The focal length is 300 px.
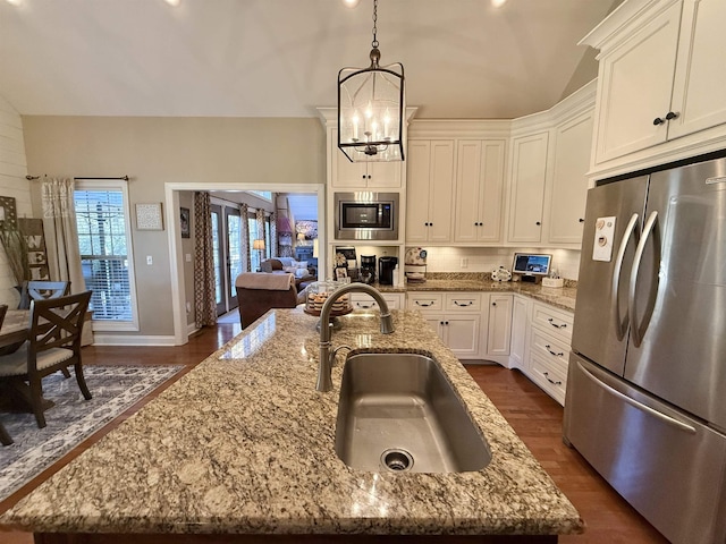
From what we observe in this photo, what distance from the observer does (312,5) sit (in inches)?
100.0

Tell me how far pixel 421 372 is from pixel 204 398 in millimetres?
824

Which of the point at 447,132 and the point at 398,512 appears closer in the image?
the point at 398,512

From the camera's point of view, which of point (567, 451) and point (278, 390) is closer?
point (278, 390)

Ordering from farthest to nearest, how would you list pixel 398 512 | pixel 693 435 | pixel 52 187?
pixel 52 187 → pixel 693 435 → pixel 398 512

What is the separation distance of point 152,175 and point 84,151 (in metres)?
0.84

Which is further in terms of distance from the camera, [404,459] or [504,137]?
[504,137]

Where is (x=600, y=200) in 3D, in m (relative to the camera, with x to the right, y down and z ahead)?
(1.40, -0.42, 1.78)

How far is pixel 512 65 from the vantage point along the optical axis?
9.70 ft

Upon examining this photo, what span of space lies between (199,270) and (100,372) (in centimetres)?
188

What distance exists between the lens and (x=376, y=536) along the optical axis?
587 millimetres

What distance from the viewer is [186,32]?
277cm

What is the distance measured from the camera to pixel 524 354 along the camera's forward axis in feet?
9.95

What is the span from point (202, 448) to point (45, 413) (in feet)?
9.28

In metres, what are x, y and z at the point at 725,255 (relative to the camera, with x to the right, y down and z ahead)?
(1.40, -0.06, 1.17)

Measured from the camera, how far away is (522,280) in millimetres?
3572

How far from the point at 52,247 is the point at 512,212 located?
5496 mm

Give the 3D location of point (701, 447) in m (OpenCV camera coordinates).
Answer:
(1.40, 0.72, 1.25)

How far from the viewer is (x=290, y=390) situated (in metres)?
0.99

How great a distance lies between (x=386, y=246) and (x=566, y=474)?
8.23 ft

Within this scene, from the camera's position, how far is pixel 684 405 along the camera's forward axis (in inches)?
51.4

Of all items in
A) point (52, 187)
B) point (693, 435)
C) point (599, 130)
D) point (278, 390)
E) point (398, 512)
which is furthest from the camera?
point (52, 187)

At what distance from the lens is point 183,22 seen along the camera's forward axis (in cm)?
269
